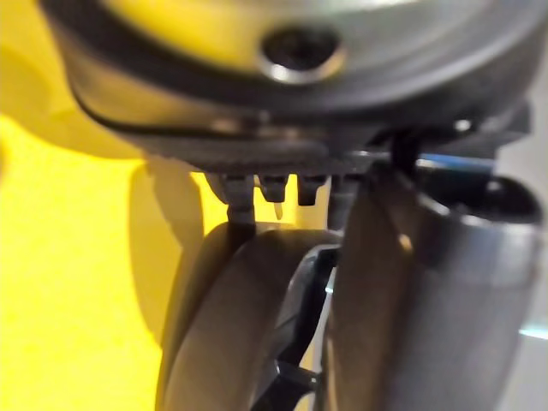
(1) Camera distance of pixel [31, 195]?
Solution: 65 mm.
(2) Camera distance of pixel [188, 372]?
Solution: 98 mm.
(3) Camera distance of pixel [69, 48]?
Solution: 42 mm.
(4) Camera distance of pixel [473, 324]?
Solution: 42 mm.
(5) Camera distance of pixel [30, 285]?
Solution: 67 mm.
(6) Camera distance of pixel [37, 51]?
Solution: 61 mm.
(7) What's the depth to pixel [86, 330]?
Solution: 81 mm.
